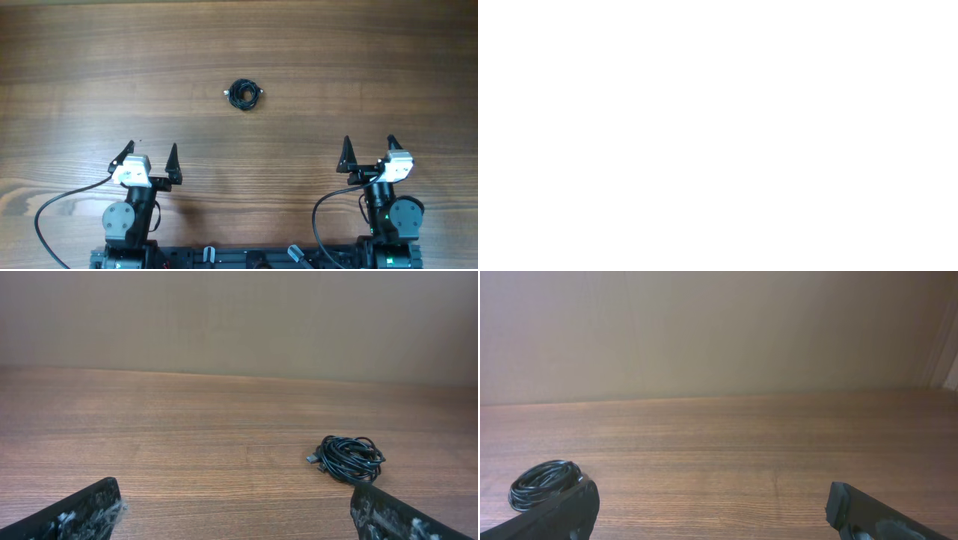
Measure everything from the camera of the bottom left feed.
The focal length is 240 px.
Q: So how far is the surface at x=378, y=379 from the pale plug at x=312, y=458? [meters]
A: Somewhere around 0.457 m.
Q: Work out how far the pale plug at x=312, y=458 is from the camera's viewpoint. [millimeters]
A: The depth is 372 mm.
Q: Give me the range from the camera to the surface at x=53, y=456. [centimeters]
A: It's roughly 32.8 cm from the lens.
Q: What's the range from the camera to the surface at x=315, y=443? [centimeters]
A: Somewhere near 41.3 cm.
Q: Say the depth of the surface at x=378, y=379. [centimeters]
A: 69.1 cm or so.
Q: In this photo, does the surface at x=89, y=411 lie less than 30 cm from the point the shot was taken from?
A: No.
